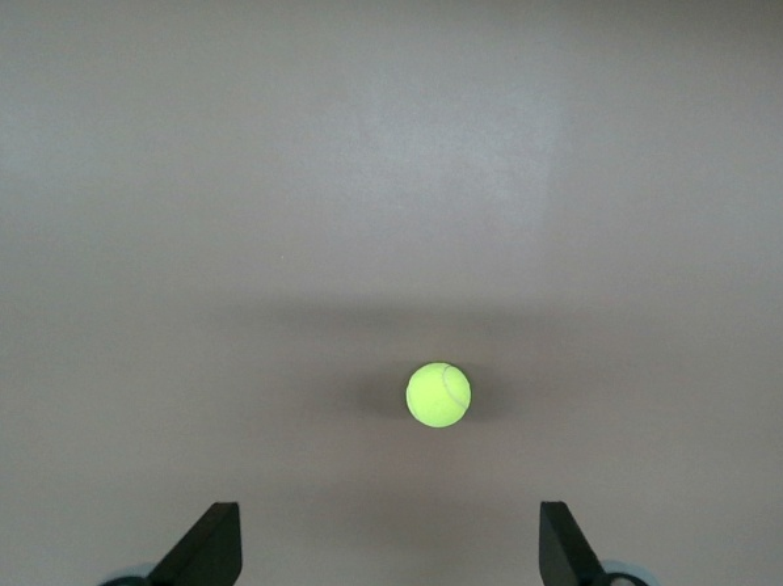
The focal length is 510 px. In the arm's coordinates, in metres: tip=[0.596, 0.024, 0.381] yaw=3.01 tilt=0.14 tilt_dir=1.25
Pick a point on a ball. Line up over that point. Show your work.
Ball: at (440, 393)
Going straight down, the gripper lands at: (423, 300)
Gap right in the image: about 0.016 m
Gap up in the image: about -0.075 m
Image right, in the arm's axes = (cos(yaw), sin(yaw)) = (cos(3.01), sin(3.01)) = (-0.991, 0.131)
Image up, in the arm's axes = (-sin(yaw), cos(yaw)) = (-0.131, -0.991)
Move = gap right * image right + gap up * image up = 0.016 * (-0.991, 0.131) + (-0.075) * (-0.131, -0.991) = (-0.006, 0.076) m
Target = tip + move = (0.596, 0.024) + (-0.006, 0.076) = (0.590, 0.100) m
Distance to move = sqrt((-0.006)^2 + 0.076^2) = 0.076 m
Lined up already (within 0.02 m)? 0.076 >= 0.02, so no
